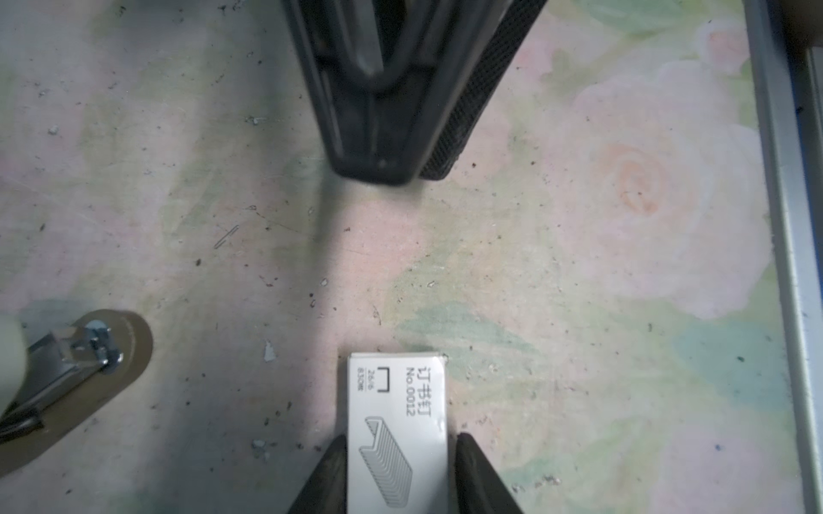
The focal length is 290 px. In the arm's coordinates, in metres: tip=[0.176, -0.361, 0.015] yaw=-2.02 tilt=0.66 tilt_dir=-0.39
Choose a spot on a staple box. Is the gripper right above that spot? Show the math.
Staple box: pixel (397, 396)
Where the gripper would land: (397, 447)
Error right in the picture ~ 0.001 m
Error up in the picture ~ 0.015 m
Picture right, in the arm's axes = (cos(yaw), sin(yaw)) = (cos(-2.02), sin(-2.02)) = (-0.434, -0.901)
Picture up, in the arm's axes = (-sin(yaw), cos(yaw)) = (0.901, -0.434)
Move = error right * picture right + error up * picture up = 0.001 * (-0.434, -0.901) + 0.015 * (0.901, -0.434) = (0.013, -0.007) m
Target = tip + move = (0.176, -0.361) + (0.013, -0.007) = (0.189, -0.368) m
Length of the move = sqrt(0.013**2 + (-0.007)**2) = 0.015 m
Lined up (within 0.02 m)? 0.015 < 0.02, so yes
